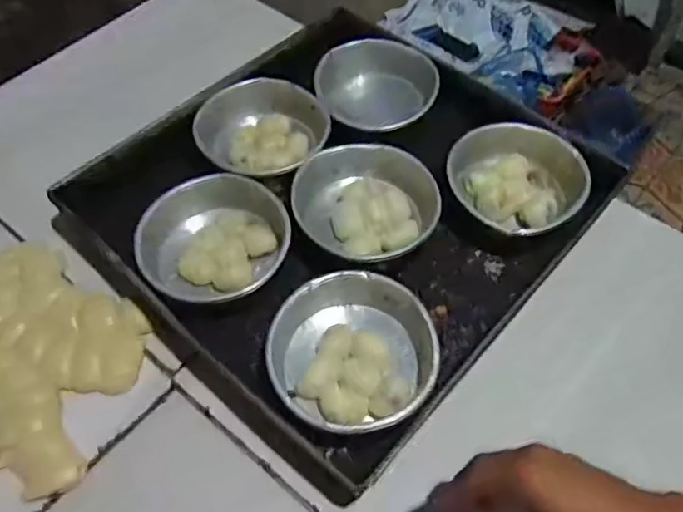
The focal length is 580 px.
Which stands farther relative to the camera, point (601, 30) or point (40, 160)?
point (601, 30)

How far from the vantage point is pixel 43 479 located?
511 mm

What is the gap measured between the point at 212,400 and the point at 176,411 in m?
0.03

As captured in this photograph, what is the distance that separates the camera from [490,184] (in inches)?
26.12

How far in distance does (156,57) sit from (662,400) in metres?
0.86

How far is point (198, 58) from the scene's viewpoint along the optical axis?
3.046 feet

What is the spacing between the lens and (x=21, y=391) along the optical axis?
54.9 centimetres

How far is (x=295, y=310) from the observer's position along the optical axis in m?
0.59

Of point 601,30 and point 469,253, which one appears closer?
point 469,253

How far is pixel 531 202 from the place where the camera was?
659 millimetres

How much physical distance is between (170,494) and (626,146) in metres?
1.71

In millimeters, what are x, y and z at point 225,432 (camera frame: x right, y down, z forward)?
(-109, 166, 546)

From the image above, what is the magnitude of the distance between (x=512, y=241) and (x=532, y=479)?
1.037 feet

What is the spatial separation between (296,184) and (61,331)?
28.0cm

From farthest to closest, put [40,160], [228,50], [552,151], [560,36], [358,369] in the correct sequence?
1. [560,36]
2. [228,50]
3. [40,160]
4. [552,151]
5. [358,369]

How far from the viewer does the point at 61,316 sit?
593 millimetres

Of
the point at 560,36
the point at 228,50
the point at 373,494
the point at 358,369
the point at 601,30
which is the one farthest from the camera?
the point at 601,30

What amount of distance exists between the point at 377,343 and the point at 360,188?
19.1 centimetres

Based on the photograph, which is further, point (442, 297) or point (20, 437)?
point (442, 297)

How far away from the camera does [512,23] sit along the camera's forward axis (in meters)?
2.06

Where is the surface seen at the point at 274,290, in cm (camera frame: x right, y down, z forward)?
(-7.0, 3.6, 60.5)

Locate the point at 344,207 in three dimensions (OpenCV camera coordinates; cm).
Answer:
(0.4, -5.4, 64.4)

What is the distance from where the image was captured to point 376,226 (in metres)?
0.64
